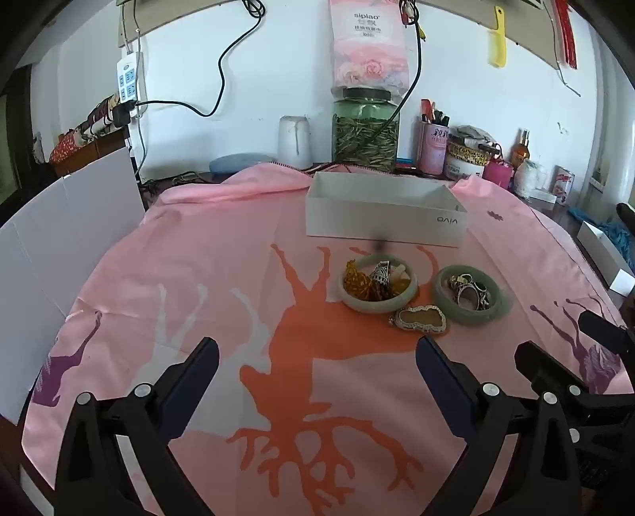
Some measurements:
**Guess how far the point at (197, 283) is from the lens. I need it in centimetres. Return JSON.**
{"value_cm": 21.4}

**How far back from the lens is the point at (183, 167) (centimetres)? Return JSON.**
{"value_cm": 51.8}

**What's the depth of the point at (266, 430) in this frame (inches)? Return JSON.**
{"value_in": 4.6}

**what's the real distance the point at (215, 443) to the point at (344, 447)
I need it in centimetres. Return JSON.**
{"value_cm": 7.5}

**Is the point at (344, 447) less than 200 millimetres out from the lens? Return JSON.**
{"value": true}

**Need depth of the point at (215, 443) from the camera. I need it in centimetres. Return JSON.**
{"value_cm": 10.8}

